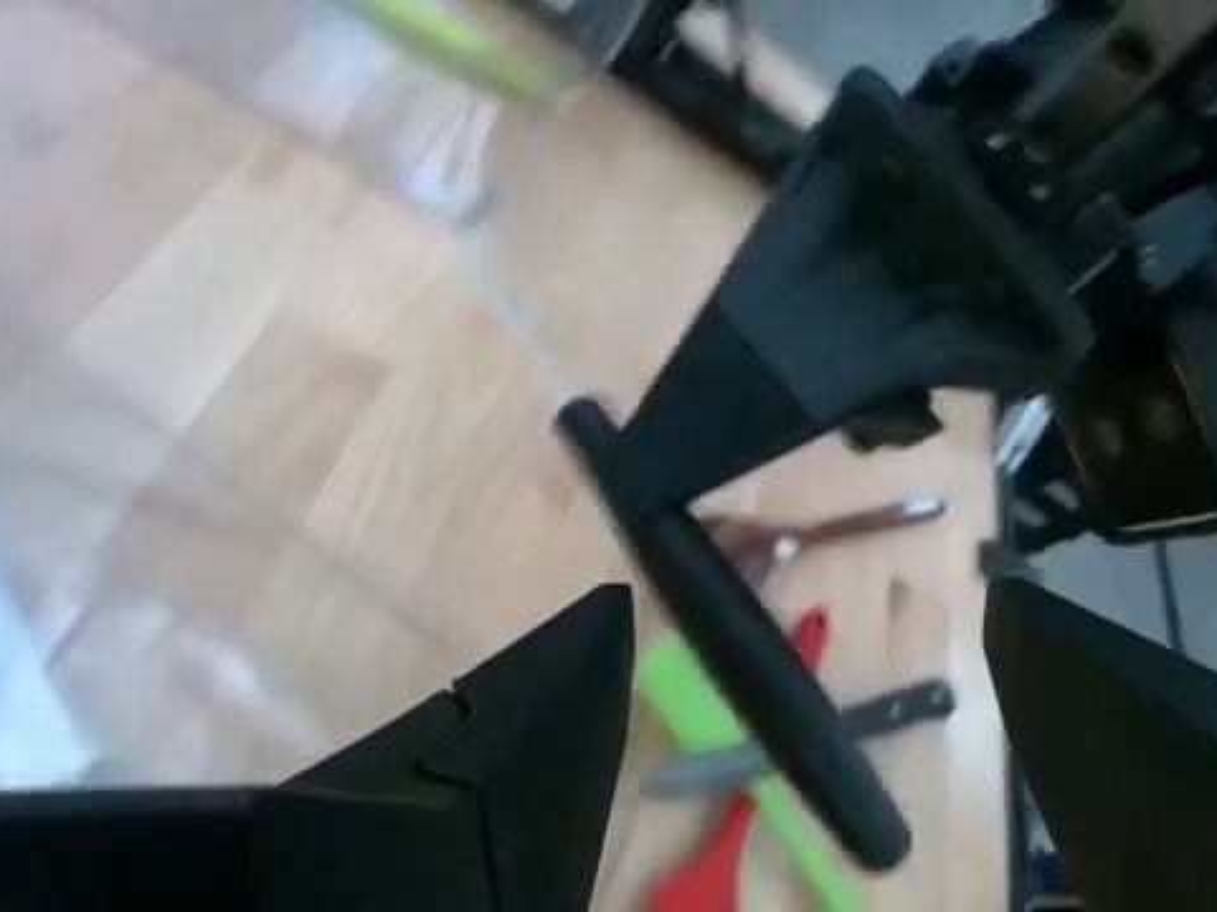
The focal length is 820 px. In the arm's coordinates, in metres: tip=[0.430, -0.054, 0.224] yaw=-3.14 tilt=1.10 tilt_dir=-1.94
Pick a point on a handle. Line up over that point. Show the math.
Handle: pixel (774, 692)
Where the gripper would land: (358, 861)
Error right in the picture ≈ 0.018 m
Error up in the picture ≈ 0.001 m
Picture right, in the arm's axes = (cos(yaw), sin(yaw)) = (cos(-3.14), sin(-3.14)) = (-1.000, -0.002)
Picture up, in the arm's axes = (-sin(yaw), cos(yaw)) = (0.002, -1.000)
Move = error right * picture right + error up * picture up = 0.018 * (-1.000, -0.002) + 0.001 * (0.002, -1.000) = (-0.018, -0.001) m
New position = tip + move = (0.430, -0.054) + (-0.018, -0.001) = (0.412, -0.055) m
Distance to move = sqrt((-0.018)^2 + (-0.001)^2) = 0.018 m
Lined up to begin with (within 0.02 m)? 0.018 < 0.02, so yes
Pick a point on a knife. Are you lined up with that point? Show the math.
Knife: pixel (716, 771)
Where the gripper would land: (358, 861)
Error right in the picture ≈ 0.114 m
Error up in the picture ≈ 0.040 m
Picture right, in the arm's axes = (cos(yaw), sin(yaw)) = (cos(-3.14), sin(-3.14)) = (-1.000, -0.002)
Picture up, in the arm's axes = (-sin(yaw), cos(yaw)) = (0.002, -1.000)
Move = error right * picture right + error up * picture up = 0.114 * (-1.000, -0.002) + 0.040 * (0.002, -1.000) = (-0.114, -0.040) m
New position = tip + move = (0.430, -0.054) + (-0.114, -0.040) = (0.316, -0.094) m
Distance to move = sqrt((-0.114)^2 + (-0.040)^2) = 0.121 m
Lined up (within 0.02 m)? 0.121 >= 0.02, so no
